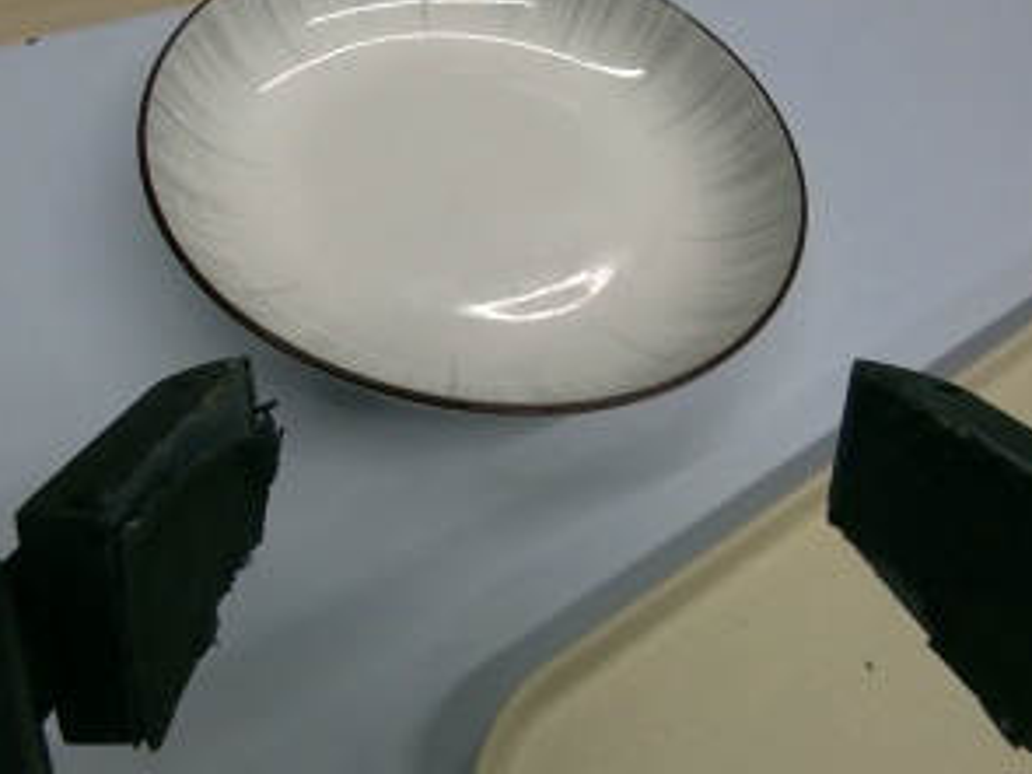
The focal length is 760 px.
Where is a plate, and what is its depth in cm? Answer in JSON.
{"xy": [477, 162], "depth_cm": 25.0}
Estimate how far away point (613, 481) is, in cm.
20.0
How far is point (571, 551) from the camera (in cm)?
18.8
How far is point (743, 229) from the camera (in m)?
0.22
